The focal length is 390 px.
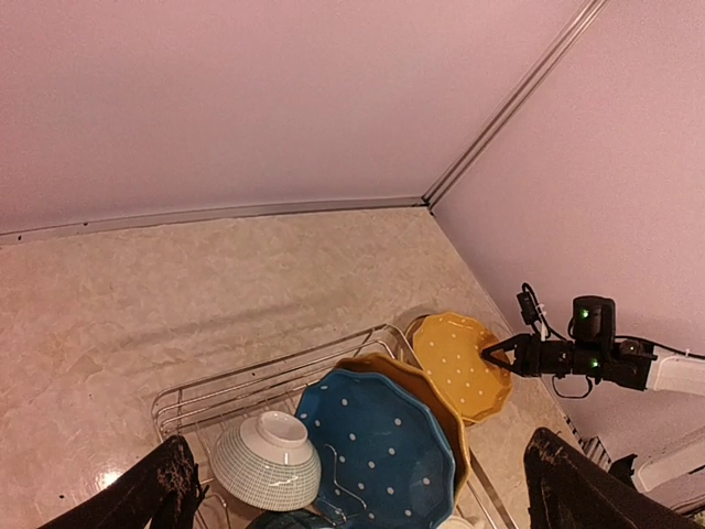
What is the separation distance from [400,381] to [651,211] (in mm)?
638

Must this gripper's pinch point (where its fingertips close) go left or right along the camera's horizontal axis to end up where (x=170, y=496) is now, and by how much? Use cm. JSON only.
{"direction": "left", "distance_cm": 4.8}

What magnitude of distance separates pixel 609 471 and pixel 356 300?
56.6 centimetres

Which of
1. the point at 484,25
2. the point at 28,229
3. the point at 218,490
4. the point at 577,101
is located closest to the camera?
the point at 218,490

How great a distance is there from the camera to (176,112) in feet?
1.41

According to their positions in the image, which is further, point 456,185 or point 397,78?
point 456,185

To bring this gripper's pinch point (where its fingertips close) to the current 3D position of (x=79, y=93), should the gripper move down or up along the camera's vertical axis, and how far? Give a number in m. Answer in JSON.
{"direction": "up", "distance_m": 0.240}

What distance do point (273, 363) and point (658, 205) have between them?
746mm

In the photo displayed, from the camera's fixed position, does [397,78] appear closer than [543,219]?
Yes

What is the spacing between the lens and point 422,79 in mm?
605

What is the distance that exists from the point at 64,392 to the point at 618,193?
0.95 m

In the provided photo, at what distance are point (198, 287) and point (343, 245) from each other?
282 millimetres

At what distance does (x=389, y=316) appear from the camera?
25.31 inches

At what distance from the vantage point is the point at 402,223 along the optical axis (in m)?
0.83

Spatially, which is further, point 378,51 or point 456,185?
point 456,185

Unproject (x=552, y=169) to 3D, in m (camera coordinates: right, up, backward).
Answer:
(0.431, 0.209, -0.752)

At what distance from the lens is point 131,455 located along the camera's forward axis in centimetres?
32.8

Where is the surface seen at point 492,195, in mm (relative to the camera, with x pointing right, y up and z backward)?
(330, 165, -873)

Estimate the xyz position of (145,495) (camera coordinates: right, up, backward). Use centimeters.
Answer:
(-4.7, -5.2, -6.8)

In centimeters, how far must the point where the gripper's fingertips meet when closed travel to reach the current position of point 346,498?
31.7

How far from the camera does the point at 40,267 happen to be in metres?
0.38

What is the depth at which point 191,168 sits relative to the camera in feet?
1.71

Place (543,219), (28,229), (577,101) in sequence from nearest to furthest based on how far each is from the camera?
1. (28,229)
2. (577,101)
3. (543,219)

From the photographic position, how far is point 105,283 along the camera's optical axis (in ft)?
1.40

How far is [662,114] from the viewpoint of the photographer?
548 millimetres

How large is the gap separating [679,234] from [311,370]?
0.72 m

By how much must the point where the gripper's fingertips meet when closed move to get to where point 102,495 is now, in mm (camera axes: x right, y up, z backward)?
(-55, 2, 34)
